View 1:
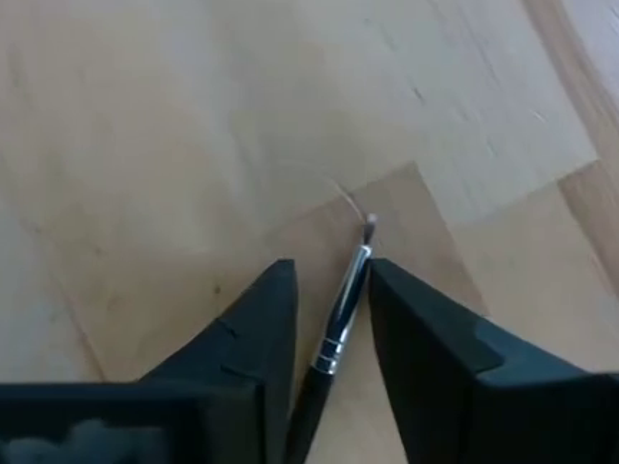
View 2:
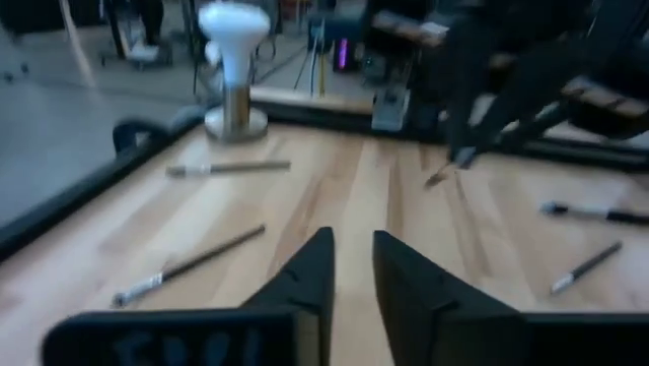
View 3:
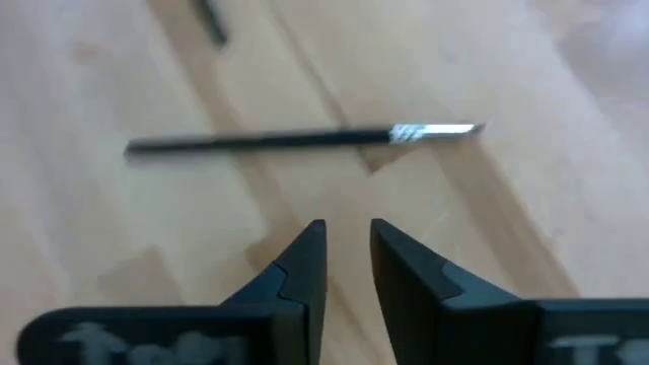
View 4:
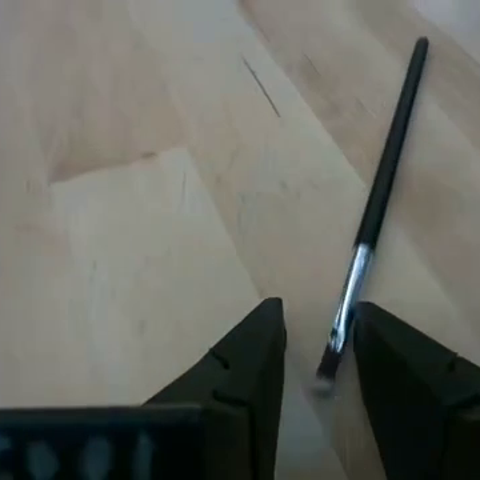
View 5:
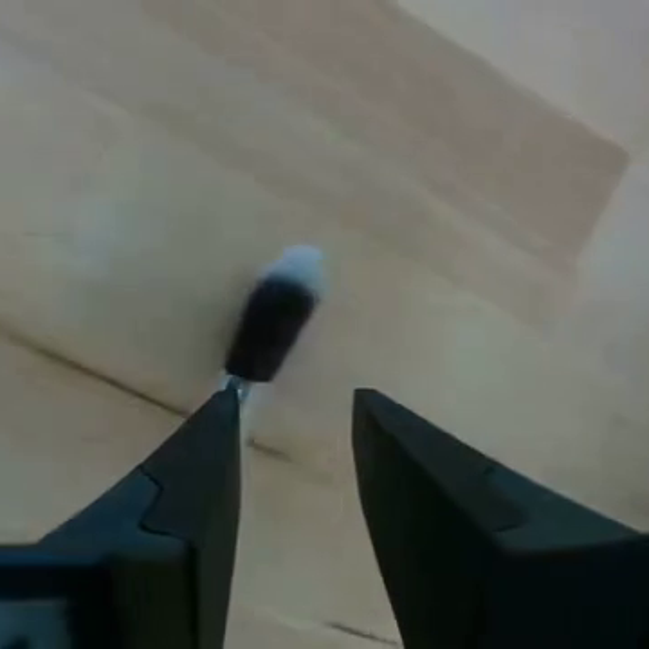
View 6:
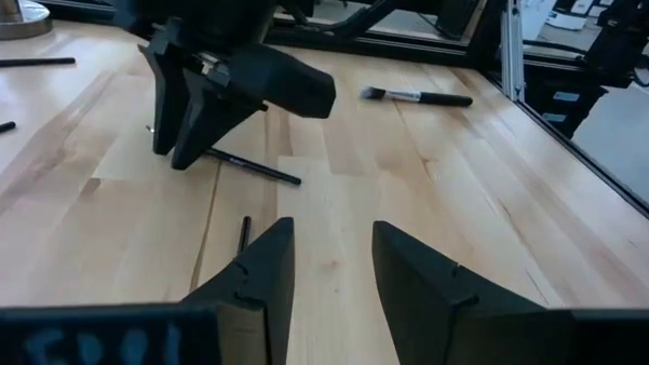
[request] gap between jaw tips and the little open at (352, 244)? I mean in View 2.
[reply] 0.22 meters.
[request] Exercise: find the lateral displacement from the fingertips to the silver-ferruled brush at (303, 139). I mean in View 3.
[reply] Something like 0.02 meters to the left.
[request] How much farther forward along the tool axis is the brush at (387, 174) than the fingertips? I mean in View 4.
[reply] 0.02 meters forward.
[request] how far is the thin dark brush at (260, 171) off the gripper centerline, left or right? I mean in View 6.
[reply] Looks like 0.05 meters to the left.
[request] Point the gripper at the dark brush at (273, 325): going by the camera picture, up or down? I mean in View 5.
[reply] Should be up.
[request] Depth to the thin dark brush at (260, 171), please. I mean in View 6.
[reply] The depth is 0.27 meters.
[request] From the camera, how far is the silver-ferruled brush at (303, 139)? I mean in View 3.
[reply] Around 0.13 meters.
